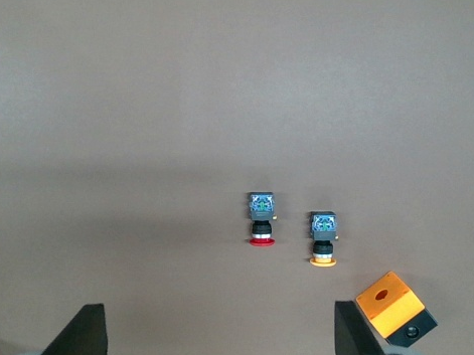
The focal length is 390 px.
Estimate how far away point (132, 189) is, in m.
0.588
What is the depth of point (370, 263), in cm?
59.8
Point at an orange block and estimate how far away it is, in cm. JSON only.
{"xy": [389, 304], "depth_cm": 53.4}
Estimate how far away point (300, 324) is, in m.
0.609
